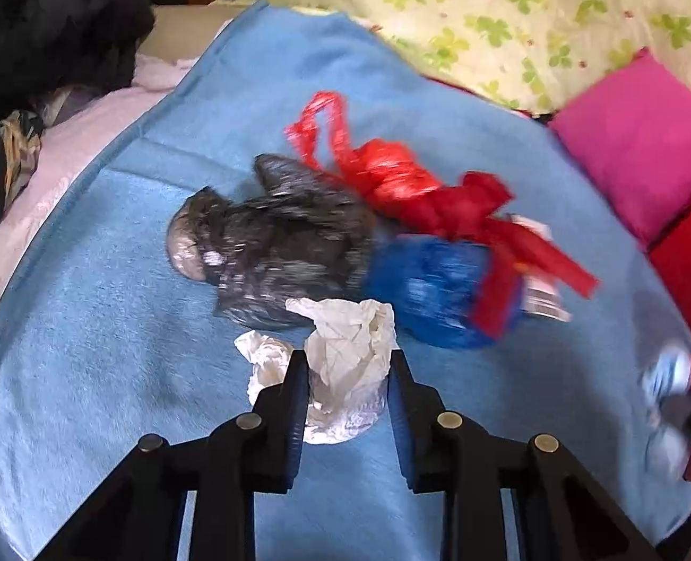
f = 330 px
Input: Could you check if the blue blanket at (x=95, y=337) is closer to the camera than 0.1 meters?
Output: No.
Input: From the camera, how far is the crumpled white tissue wad at (x=347, y=353)?
Output: 0.113 meters.
Input: Identify the one closer to the camera: the black plastic bag at (x=281, y=252) or the point at (x=283, y=167).
Output: The black plastic bag at (x=281, y=252).
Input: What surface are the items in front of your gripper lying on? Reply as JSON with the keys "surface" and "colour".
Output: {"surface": "cloth", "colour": "blue"}
Input: which one is more distant the spot at (x=424, y=194) or the point at (x=127, y=420)
Output: The spot at (x=424, y=194).
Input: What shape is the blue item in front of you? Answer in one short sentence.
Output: It is a rounded, roughly ball-like bundle.
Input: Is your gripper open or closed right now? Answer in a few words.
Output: It's open.
